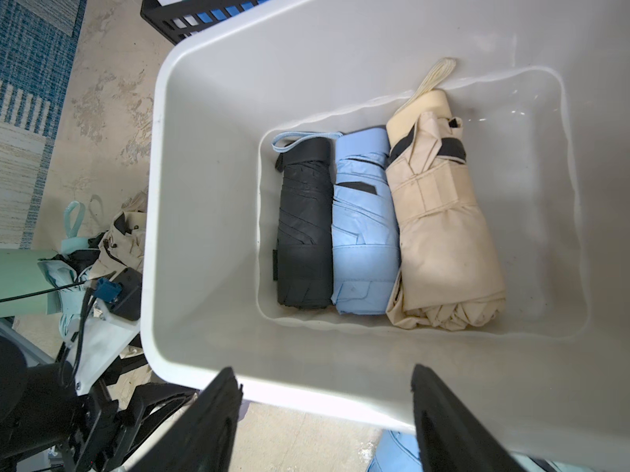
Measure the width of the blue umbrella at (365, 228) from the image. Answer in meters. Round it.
0.06 meters
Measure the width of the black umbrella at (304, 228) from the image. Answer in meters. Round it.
0.05 meters
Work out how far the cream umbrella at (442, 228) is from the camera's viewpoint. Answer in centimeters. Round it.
20 centimeters
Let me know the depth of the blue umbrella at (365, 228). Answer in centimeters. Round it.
23 centimeters
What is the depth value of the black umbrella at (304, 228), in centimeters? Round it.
26 centimeters
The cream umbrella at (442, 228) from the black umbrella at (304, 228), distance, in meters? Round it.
0.12 meters
